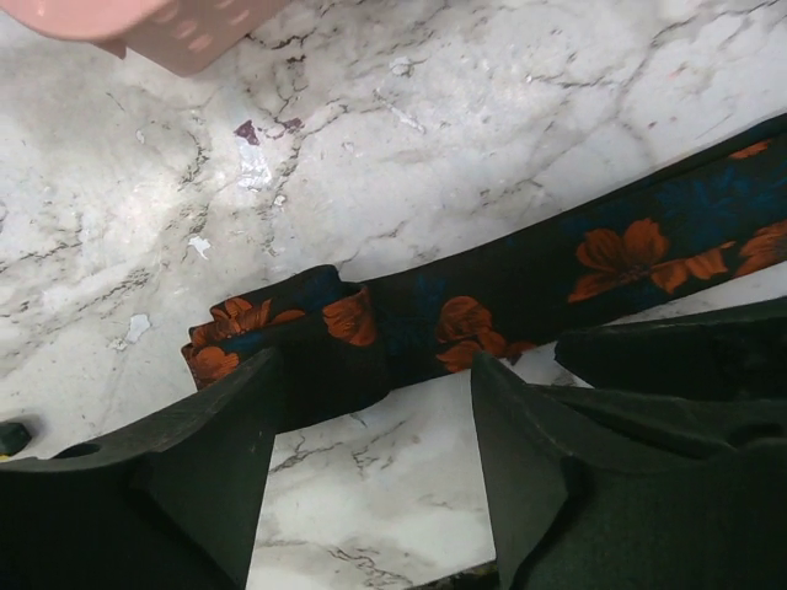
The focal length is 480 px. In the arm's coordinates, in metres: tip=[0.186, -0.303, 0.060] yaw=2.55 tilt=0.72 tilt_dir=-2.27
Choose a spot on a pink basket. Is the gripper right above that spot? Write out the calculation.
Pink basket: at (181, 36)
Where the gripper would land: (374, 357)
Error right in the image ≈ -0.054 m
Error up in the image ≈ 0.097 m
Image right, in the arm's axes = (cos(yaw), sin(yaw)) = (cos(2.55), sin(2.55)) = (-0.830, 0.558)
Image up, in the arm's axes = (-sin(yaw), cos(yaw)) = (-0.558, -0.830)
Move = error right * image right + error up * image up = -0.054 * (-0.830, 0.558) + 0.097 * (-0.558, -0.830) = (-0.009, -0.111) m
New position = tip + move = (0.186, -0.303) + (-0.009, -0.111) = (0.177, -0.414) m
Distance to move = sqrt((-0.009)^2 + (-0.111)^2) = 0.111 m
Lined up (within 0.02 m)? 0.111 >= 0.02, so no
